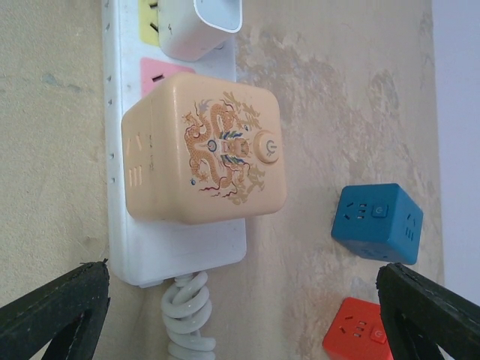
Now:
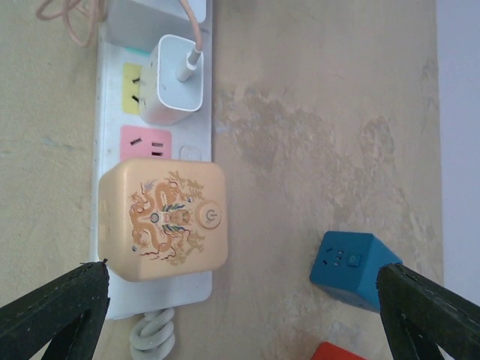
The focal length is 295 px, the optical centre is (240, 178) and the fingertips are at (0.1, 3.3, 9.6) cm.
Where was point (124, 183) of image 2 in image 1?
[175, 102]
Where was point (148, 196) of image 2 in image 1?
[203, 118]
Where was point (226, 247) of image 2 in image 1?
[284, 187]
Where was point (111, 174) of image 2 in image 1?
[150, 97]
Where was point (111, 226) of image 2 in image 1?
[155, 160]
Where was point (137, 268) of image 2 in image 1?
[196, 206]
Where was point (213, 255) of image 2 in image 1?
[274, 195]
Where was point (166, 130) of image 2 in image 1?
[190, 68]
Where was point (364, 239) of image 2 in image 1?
[389, 190]
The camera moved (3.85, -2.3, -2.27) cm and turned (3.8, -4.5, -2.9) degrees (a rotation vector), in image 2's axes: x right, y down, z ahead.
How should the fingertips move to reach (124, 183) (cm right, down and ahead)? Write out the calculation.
Match in image 1: (175, 102)
Lens distortion: small
Corrected for the turn = (175, 102) rotated by (-3.8, 4.5, 2.9) degrees = (203, 121)
Shift in x = 203 - 124 = 79 px
Pixels from centre = 203 - 240 = -37 px
Depth = (focal length * move right - pixels from centre * move ahead) / shift = (295 * 3.85 - (-37) * (-2.27)) / 79 = (1135.75 - 83.99) / 79 = 1051.76 / 79 = 13.3 cm
Right of the camera = (x - centre x) * depth / focal length = (124 - 240) * 13.3 / 295 = -5.2 cm
Down from the camera = (y - centre y) * depth / focal length = (183 - 178) * 13.3 / 295 = 0.2 cm
From the fingertips = (right, down, depth) - fingertips = (-5.2, 0.2, 13.3) - (0.1, 3.3, 9.6) = (-5.3, -3.1, 3.7) cm
Between the fingers? no
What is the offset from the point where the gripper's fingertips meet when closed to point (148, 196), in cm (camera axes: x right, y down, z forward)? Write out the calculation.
Match in image 1: (203, 118)
Lens distortion: small
Corrected for the turn = (203, 118) rotated by (-3.8, 4.5, 2.9) degrees = (229, 137)
Shift in x = 229 - 148 = 81 px
Pixels from centre = 229 - 240 = -11 px
Depth = (focal length * move right - pixels from centre * move ahead) / shift = (295 * 3.85 - (-11) * (-2.27)) / 81 = (1135.75 - 24.97) / 81 = 1110.78 / 81 = 13.7 cm
Right of the camera = (x - centre x) * depth / focal length = (148 - 240) * 13.7 / 295 = -4.3 cm
Down from the camera = (y - centre y) * depth / focal length = (196 - 178) * 13.7 / 295 = 0.8 cm
From the fingertips = (right, down, depth) - fingertips = (-4.3, 0.8, 13.7) - (0.1, 3.3, 9.6) = (-4.4, -2.5, 4.1) cm
Between the fingers? no
